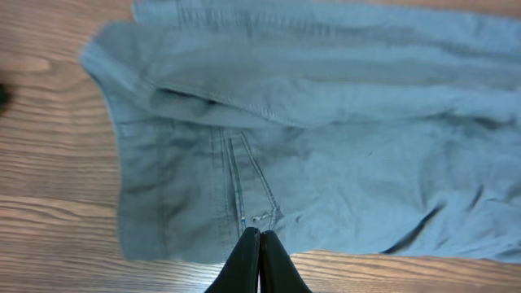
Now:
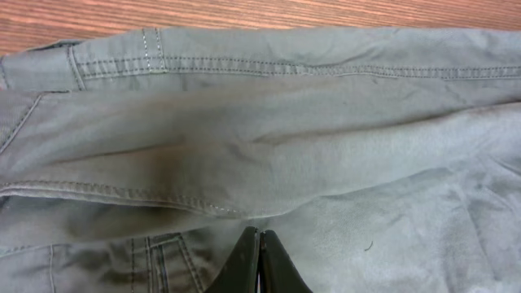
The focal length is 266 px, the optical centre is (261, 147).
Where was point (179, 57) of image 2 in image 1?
[248, 12]
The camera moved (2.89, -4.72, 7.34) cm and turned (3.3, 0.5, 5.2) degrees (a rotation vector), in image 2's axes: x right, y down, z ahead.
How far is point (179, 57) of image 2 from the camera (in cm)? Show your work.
Match in image 1: (248, 12)
Lens distortion: small
Corrected for the turn = (248, 12) rotated by (-3.3, -0.5, -5.2) degrees = (235, 32)
Shift in x = 235 − 179 = 56 px
Pixels from centre = 235 − 261 = -26 px
Depth = (focal length × move right − pixels from centre × move ahead) ÷ shift = (266 × 2.89 − (-26) × 7.34) ÷ 56 = (768.74 − (-190.84)) ÷ 56 = 959.58 ÷ 56 = 17.1 cm
